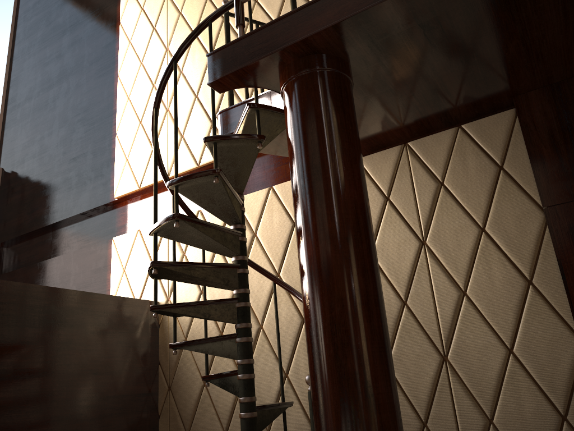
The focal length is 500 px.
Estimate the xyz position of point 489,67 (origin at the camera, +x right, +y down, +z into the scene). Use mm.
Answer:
(933, -683, 2289)

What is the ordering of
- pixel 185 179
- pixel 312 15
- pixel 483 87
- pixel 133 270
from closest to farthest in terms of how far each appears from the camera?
pixel 312 15 → pixel 185 179 → pixel 483 87 → pixel 133 270

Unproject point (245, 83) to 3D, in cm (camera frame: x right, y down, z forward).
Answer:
(-19, -60, 225)

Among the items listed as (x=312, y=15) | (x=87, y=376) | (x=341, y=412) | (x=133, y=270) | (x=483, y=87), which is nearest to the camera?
(x=341, y=412)

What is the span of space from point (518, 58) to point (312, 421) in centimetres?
181

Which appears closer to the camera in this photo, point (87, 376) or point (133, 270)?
point (87, 376)

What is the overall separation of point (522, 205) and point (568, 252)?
30 centimetres

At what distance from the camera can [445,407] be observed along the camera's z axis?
93.0 inches

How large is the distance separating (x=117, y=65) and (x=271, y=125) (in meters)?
2.68

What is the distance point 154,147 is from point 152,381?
164 cm

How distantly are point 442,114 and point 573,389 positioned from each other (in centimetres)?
144

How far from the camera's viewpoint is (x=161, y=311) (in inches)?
96.5

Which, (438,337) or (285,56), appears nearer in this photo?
(285,56)

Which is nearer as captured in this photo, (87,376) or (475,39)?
(475,39)

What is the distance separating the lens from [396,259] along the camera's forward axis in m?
2.67

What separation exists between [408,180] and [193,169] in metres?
1.66

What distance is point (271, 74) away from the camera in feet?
7.23

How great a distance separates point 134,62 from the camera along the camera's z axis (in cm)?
435

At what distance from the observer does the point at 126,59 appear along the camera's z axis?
443cm

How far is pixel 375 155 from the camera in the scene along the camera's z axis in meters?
2.89

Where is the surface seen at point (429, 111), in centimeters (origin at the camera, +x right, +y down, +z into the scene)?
(75, -55, 262)

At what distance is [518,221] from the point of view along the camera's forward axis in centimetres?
240

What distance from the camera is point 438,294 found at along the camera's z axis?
2.50 meters
